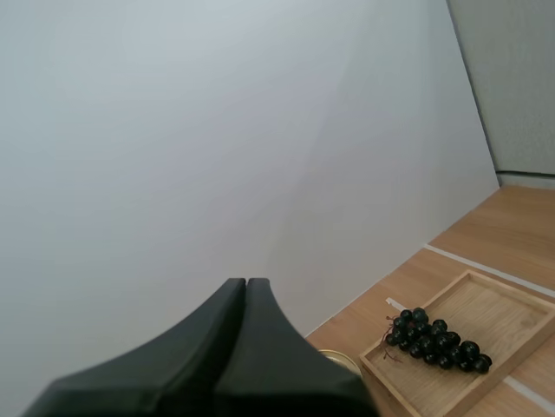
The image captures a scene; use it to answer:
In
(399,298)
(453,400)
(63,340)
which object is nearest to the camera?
(453,400)

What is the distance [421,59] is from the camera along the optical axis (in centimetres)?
67.5

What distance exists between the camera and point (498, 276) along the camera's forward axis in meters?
0.597

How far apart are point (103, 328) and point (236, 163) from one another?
1.150ft

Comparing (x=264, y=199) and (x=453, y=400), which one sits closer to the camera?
(x=453, y=400)

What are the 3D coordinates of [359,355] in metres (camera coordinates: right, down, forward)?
(0.128, 0.252, 0.564)

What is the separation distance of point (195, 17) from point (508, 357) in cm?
66.0

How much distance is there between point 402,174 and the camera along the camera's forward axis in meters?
0.713

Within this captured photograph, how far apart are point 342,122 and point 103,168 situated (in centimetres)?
41.7

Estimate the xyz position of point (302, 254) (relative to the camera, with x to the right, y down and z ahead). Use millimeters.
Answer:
(37, 96, 663)

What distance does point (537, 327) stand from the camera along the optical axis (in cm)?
46.3

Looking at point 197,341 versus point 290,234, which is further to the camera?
point 290,234

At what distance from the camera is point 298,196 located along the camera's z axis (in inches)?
24.99

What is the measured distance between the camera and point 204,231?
0.581 meters

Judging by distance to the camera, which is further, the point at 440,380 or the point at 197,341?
the point at 440,380

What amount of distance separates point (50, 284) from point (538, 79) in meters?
0.908

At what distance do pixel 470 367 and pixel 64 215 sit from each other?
2.030 feet

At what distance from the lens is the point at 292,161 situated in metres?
0.616

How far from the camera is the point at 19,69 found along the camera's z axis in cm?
44.6

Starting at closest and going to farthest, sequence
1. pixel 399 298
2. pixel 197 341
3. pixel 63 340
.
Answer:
pixel 197 341 → pixel 63 340 → pixel 399 298

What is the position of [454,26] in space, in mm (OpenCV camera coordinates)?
(354, -371, 689)

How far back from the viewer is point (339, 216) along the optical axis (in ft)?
2.219

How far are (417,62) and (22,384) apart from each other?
896mm
